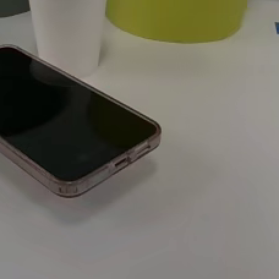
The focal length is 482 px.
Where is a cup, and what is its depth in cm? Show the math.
Pixel: (65, 15)
Endpoints: (30, 14), (105, 24)
Size in pixels = sqrt((105 - 30)^2 + (24 - 14)^2) = 76 px
Physical size ≈ 6.1 cm
Distance = focal length * physical size / size in pixels = 482 * 6.1 / 76 = 38.7 cm
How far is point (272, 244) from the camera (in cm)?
27.1
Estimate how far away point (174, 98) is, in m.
0.401
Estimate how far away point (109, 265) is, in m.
0.249
